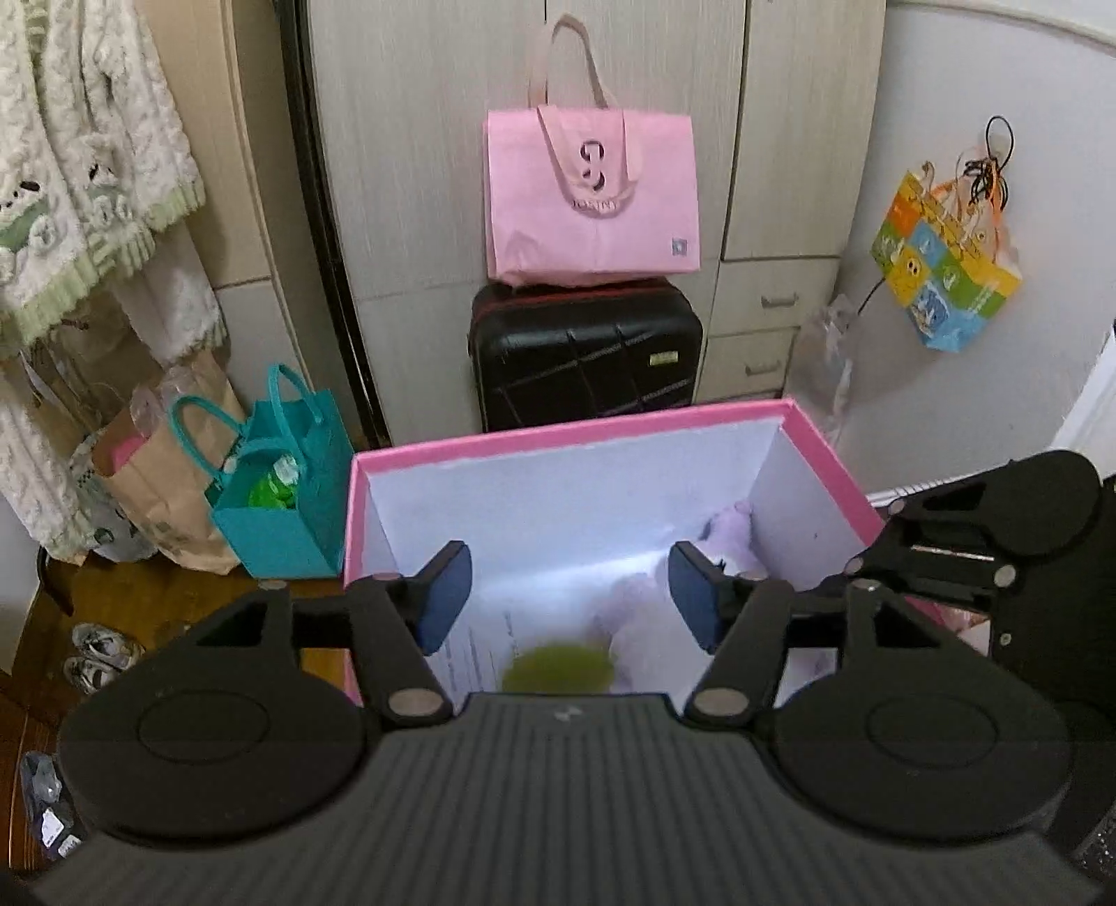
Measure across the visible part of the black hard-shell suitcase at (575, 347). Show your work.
Actual size: about 35.9 cm
Opposite edges: (472, 360), (702, 332)
Apparent size = sqrt((702 - 472)^2 + (360 - 332)^2) = 232 px
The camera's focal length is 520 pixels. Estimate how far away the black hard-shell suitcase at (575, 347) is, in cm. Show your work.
Depth = focal length * actual size / apparent size = 520 * 35.9 / 232 = 80.5 cm
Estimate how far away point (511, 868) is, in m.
0.033
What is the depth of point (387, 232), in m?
0.779
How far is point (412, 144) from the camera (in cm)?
69.3
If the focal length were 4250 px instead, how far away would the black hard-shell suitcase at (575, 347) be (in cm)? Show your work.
Depth = focal length * actual size / apparent size = 4250 * 35.9 / 232 = 657.7 cm
